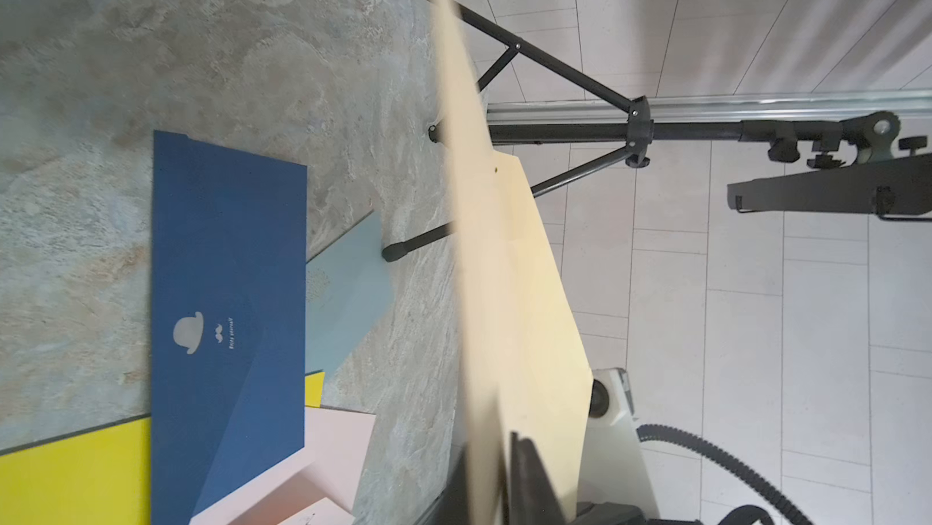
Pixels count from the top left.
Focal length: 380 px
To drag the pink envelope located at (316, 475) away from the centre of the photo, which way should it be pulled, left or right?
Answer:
left
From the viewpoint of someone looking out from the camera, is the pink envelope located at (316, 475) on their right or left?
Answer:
left
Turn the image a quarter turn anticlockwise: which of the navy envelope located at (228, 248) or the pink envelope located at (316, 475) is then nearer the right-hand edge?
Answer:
the pink envelope
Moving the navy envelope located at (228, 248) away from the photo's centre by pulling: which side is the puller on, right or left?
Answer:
left
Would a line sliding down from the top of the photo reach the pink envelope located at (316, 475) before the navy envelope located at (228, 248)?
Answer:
no
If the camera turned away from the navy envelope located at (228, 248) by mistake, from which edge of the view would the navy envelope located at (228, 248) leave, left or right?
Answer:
left
